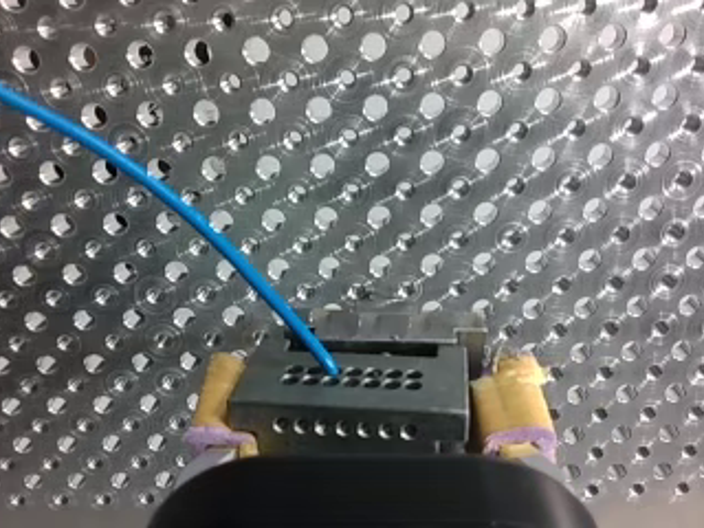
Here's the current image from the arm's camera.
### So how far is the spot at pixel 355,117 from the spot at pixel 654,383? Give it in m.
~0.172 m

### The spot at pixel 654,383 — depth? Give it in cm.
~28.4 cm

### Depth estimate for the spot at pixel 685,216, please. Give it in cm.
~25.8 cm

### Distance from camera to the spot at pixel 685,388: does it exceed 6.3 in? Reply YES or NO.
YES

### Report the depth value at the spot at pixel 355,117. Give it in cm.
~24.8 cm

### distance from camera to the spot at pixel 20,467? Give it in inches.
~11.9 in

